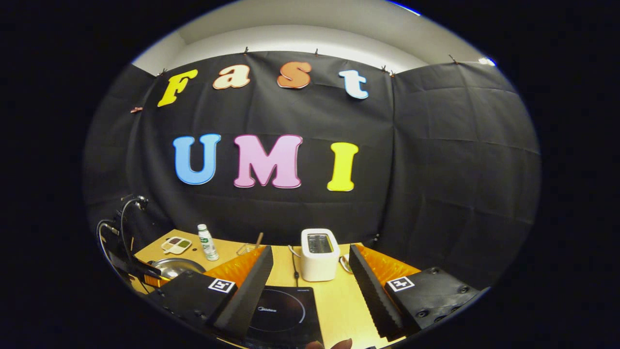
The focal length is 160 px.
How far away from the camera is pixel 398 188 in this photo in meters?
0.917

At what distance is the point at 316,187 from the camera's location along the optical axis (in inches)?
34.48

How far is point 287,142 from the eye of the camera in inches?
32.50

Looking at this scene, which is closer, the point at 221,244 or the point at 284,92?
the point at 221,244

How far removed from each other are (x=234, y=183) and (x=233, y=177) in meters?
0.040

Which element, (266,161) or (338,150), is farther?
(338,150)

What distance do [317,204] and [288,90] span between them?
2.605ft

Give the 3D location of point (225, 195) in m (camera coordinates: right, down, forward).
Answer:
(-0.477, 0.110, 0.781)

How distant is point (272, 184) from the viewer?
82.7 centimetres

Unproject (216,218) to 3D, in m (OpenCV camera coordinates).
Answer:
(-0.559, 0.270, 0.778)

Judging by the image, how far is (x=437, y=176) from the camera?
67.7 cm

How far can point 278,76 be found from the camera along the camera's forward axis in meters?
0.781

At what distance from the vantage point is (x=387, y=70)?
97.8 centimetres

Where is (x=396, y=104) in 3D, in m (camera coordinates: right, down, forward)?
(0.667, -0.649, 0.964)

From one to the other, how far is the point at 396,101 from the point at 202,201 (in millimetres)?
1580

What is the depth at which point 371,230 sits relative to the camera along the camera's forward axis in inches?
38.71

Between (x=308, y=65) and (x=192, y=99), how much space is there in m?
0.823

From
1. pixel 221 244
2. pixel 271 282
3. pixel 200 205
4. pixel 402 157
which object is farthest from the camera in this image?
pixel 402 157

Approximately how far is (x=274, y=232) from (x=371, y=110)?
1.090 meters

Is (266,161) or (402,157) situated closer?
(266,161)

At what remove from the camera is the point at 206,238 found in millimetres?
484

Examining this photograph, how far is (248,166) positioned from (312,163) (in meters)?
0.352

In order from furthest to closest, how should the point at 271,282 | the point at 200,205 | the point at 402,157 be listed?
the point at 402,157 > the point at 200,205 > the point at 271,282
